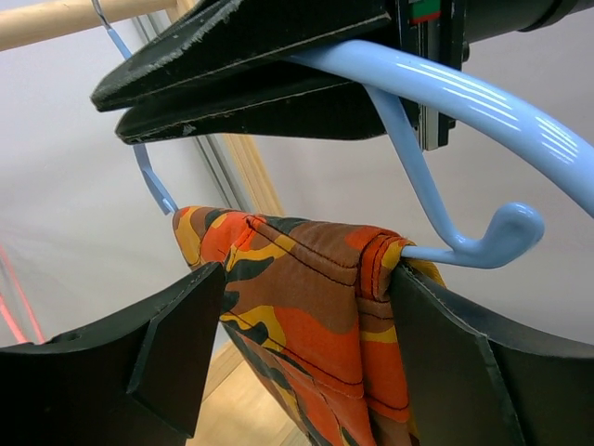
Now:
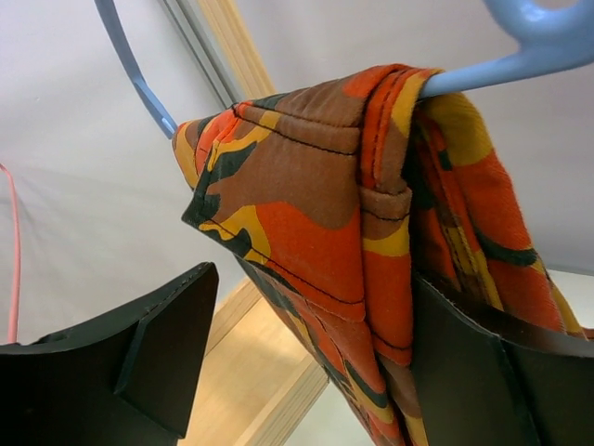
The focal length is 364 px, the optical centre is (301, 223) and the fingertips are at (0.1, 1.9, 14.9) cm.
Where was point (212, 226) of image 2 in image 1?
[231, 317]
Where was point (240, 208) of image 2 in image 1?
[259, 306]
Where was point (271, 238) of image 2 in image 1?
[287, 333]
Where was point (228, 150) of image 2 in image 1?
[247, 258]
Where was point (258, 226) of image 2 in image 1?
[275, 322]
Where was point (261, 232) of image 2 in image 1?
[278, 327]
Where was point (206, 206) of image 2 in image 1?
[225, 300]
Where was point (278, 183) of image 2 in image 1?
[295, 295]
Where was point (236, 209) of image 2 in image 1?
[254, 306]
